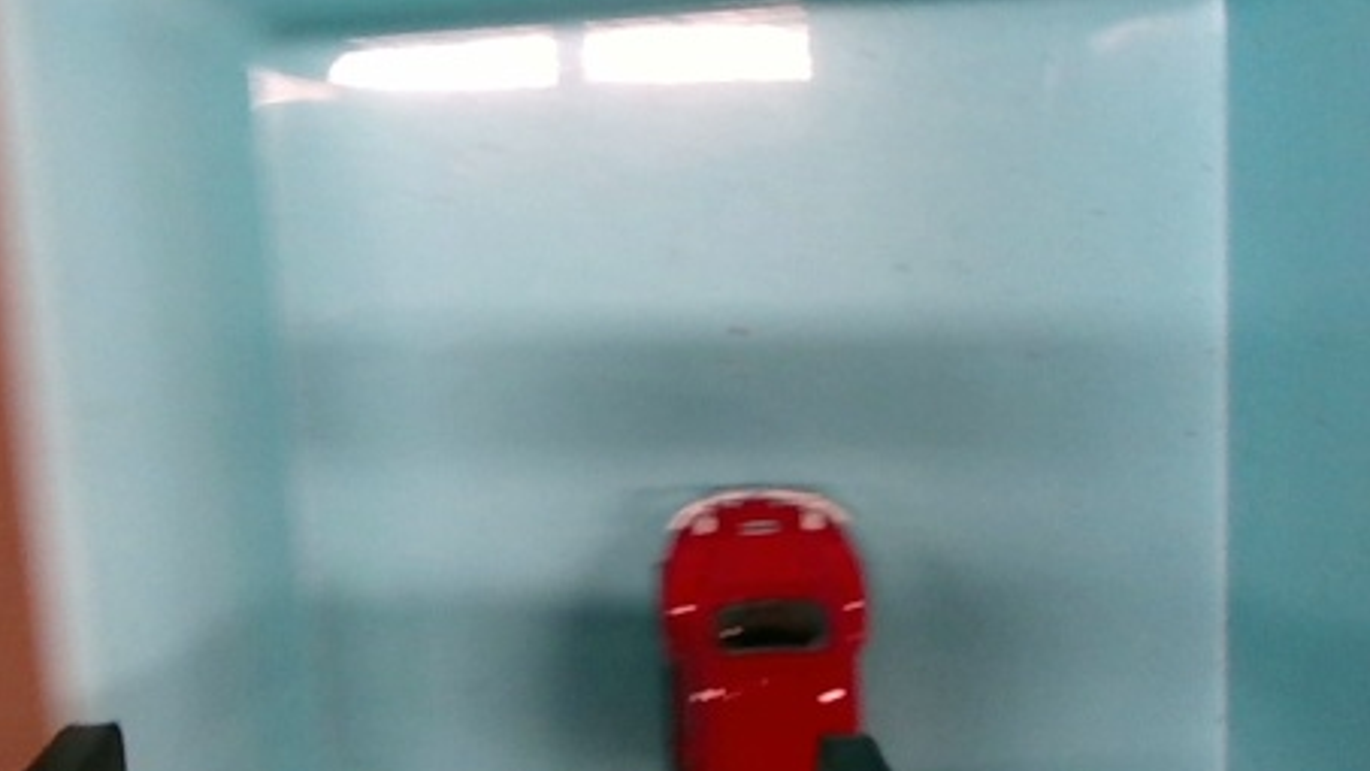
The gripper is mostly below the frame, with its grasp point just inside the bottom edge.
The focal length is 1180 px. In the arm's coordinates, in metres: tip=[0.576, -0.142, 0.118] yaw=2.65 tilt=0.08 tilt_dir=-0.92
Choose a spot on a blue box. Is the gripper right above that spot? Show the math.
Blue box: pixel (996, 158)
Where the gripper would land: (545, 536)
Error right in the picture: about 0.107 m
Error up in the picture: about 0.091 m
Picture right, in the arm's axes = (cos(yaw), sin(yaw)) = (cos(2.65), sin(2.65)) = (-0.882, 0.472)
Picture up, in the arm's axes = (-sin(yaw), cos(yaw)) = (-0.472, -0.882)
Move = error right * picture right + error up * picture up = 0.107 * (-0.882, 0.472) + 0.091 * (-0.472, -0.882) = (-0.137, -0.030) m
New position = tip + move = (0.576, -0.142) + (-0.137, -0.030) = (0.439, -0.172) m
Length of the move = sqrt((-0.137)^2 + (-0.030)^2) = 0.140 m
Lined up (within 0.02 m)? 0.140 >= 0.02, so no
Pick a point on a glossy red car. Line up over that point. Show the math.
Glossy red car: pixel (763, 591)
Where the gripper would land: (545, 536)
Error right in the picture: about 0.049 m
Error up in the picture: about -0.002 m
Picture right, in the arm's axes = (cos(yaw), sin(yaw)) = (cos(2.65), sin(2.65)) = (-0.882, 0.472)
Picture up, in the arm's axes = (-sin(yaw), cos(yaw)) = (-0.472, -0.882)
Move = error right * picture right + error up * picture up = 0.049 * (-0.882, 0.472) + (-0.002) * (-0.472, -0.882) = (-0.042, 0.025) m
New position = tip + move = (0.576, -0.142) + (-0.042, 0.025) = (0.534, -0.117) m
Length of the move = sqrt((-0.042)^2 + 0.025^2) = 0.049 m
Lined up before the move (within 0.02 m)? 0.049 >= 0.02, so no
